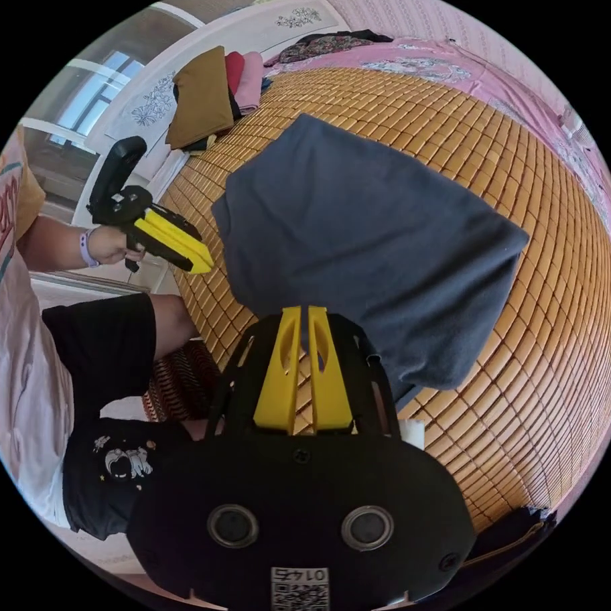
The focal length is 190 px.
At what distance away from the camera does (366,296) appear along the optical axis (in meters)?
0.190

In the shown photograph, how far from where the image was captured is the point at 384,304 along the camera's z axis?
18.2cm

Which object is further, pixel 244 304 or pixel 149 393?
pixel 149 393

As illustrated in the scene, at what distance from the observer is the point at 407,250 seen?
179 millimetres

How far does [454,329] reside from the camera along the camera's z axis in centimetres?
14.8

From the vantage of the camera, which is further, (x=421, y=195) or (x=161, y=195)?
(x=161, y=195)

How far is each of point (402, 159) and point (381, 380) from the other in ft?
0.915

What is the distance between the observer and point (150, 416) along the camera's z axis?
31.9 centimetres

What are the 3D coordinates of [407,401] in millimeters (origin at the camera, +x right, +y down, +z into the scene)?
(105, 98, 161)

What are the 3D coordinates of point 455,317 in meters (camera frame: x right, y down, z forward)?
(0.147, 0.012, 0.150)

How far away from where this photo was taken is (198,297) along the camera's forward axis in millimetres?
300

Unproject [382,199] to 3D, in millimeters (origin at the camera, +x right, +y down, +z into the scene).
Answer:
(94, -128, 196)

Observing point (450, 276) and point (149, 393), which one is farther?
point (149, 393)

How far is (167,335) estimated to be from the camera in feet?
1.123

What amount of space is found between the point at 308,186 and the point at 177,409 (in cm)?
48.8

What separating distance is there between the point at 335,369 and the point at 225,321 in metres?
0.231

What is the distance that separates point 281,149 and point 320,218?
184mm

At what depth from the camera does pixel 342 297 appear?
0.656 feet

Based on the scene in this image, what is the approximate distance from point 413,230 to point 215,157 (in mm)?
501

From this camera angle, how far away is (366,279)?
0.632ft

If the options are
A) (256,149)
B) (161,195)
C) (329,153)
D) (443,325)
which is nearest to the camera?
(443,325)

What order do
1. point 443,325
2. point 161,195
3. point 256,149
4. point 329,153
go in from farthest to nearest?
1. point 161,195
2. point 256,149
3. point 329,153
4. point 443,325

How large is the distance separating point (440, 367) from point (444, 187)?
20.9cm
